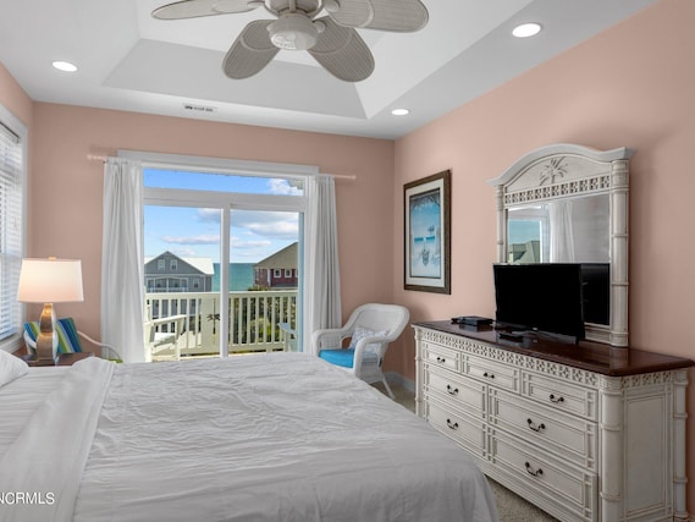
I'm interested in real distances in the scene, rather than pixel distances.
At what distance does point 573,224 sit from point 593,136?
1.81ft

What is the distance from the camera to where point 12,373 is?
2.28 m

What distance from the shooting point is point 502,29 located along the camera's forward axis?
9.12 ft

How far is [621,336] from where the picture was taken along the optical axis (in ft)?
8.64

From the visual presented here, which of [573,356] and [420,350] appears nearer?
[573,356]

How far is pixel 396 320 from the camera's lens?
4584 mm

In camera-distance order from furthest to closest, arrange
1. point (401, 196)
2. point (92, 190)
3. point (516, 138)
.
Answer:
point (401, 196) → point (92, 190) → point (516, 138)

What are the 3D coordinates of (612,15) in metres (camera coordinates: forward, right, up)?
(2.66, 1.51, 1.40)

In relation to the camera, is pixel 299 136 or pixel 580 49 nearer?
pixel 580 49

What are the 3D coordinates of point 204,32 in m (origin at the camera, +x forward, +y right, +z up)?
(3.53, -1.11, 1.78)

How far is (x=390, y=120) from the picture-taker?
14.8 ft

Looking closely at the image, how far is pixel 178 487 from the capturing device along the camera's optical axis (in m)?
1.30

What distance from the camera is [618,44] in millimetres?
2736

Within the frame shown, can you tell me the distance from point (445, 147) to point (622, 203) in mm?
2006

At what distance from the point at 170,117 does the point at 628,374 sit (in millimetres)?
4191

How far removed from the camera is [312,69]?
4.16 metres

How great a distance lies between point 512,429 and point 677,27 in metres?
2.36

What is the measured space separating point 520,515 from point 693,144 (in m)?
2.16

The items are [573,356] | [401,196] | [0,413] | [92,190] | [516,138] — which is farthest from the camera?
[401,196]

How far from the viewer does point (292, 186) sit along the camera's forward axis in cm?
495

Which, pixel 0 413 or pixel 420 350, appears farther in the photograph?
pixel 420 350

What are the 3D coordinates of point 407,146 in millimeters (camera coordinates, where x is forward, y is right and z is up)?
(5022, 651, 1255)

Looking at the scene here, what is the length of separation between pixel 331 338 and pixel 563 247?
2529 millimetres
